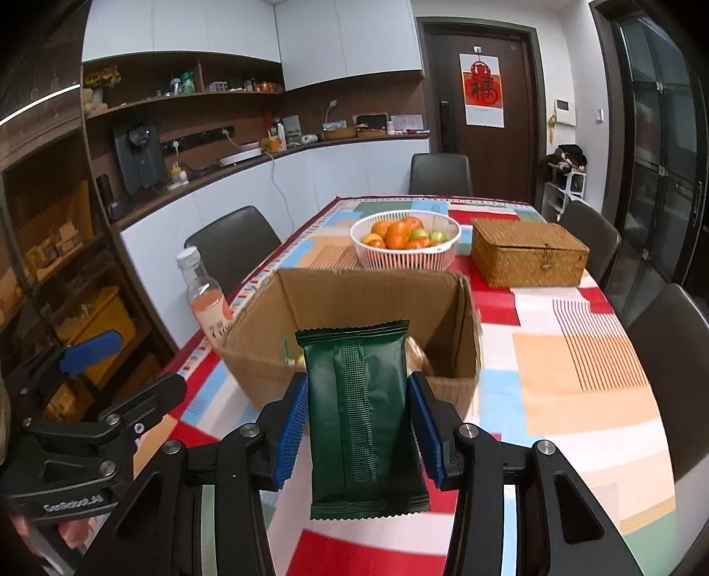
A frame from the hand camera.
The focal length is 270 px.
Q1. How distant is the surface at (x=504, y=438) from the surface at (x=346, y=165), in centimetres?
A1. Around 202 cm, point to point.

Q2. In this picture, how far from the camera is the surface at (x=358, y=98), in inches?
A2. Looks like 68 in.

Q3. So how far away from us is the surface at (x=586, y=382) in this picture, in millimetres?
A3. Roughly 294 mm from the viewpoint.

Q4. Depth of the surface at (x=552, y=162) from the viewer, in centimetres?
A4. Depth: 152 cm.

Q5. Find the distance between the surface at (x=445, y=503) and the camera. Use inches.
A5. Looks like 9 in.

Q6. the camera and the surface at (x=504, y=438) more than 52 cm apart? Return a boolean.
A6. false

